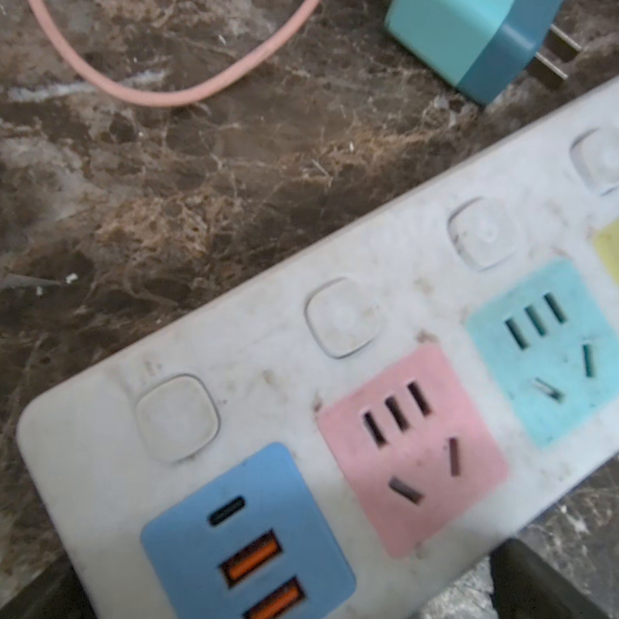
1. how far to strafe and how far to raise or lower to aim at the teal plug at pixel (473, 32)
(A) left: 55mm, up: 112mm
(B) right: 55mm, down: 112mm
(C) left: 55mm, down: 112mm
(D) right: 55mm, up: 112mm
D
2. how far forward along the gripper's axis is the teal plug at pixel (473, 32) relative to the finger tips
(A) 30mm
(B) 81mm
(C) 134mm
(D) 49mm
B
